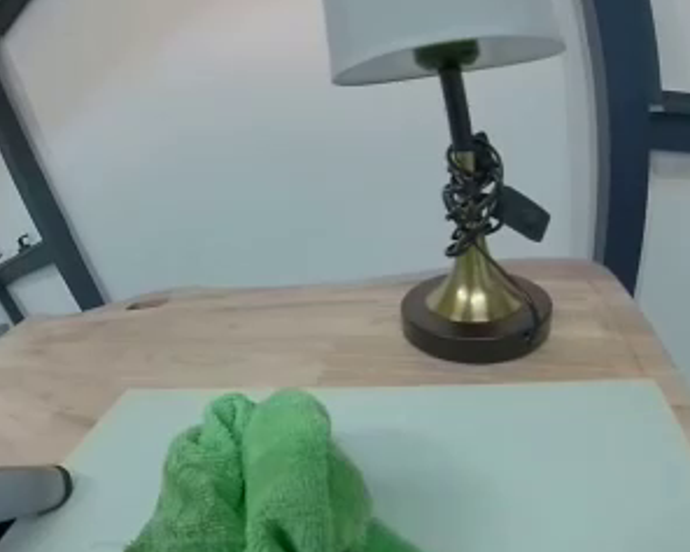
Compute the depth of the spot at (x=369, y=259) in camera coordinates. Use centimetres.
roughly 87.8 centimetres
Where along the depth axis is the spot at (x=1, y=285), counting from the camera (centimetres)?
roughly 143.1 centimetres
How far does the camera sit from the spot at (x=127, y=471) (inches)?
roughly 5.7 inches
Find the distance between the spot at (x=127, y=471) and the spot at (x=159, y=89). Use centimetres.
roughly 96.0 centimetres
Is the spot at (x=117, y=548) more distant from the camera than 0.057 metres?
yes
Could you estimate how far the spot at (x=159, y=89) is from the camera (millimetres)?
roughly 820 millimetres
